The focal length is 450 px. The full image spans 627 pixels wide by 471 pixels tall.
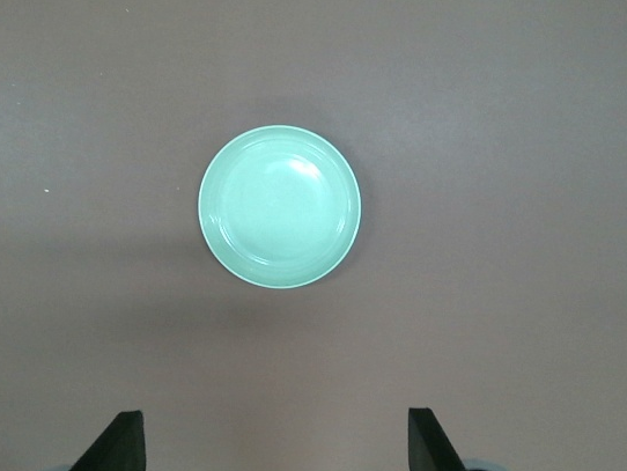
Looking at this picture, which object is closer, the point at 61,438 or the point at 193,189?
the point at 193,189

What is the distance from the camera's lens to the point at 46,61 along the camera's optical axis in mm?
550

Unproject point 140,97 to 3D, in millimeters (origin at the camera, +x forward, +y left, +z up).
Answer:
(554, 214, 170)

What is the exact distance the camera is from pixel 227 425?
1.988 ft

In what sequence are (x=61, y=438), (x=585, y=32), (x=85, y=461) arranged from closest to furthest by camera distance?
(x=85, y=461) < (x=585, y=32) < (x=61, y=438)

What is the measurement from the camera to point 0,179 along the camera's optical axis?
56.8 cm

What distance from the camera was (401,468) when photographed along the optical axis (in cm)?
61.0

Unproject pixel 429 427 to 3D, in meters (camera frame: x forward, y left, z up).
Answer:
(0.128, -0.034, -0.056)

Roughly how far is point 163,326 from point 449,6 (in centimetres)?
53.4

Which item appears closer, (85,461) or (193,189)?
(85,461)

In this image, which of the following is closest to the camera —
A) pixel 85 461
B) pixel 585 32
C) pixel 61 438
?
pixel 85 461

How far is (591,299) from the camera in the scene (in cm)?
57.6

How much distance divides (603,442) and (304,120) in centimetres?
58.8

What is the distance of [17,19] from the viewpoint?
544mm

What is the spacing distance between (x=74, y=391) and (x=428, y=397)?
48.7cm

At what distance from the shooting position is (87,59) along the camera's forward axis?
54.9 centimetres

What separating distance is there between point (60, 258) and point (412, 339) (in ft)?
1.561

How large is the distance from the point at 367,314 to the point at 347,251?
0.087 meters

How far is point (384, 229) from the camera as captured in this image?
56.9 cm

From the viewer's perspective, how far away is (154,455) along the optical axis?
0.613 metres

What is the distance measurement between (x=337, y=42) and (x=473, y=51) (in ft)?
0.534

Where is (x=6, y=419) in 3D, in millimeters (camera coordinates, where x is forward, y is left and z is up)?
(610, 435, -260)

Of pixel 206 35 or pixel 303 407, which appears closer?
pixel 206 35
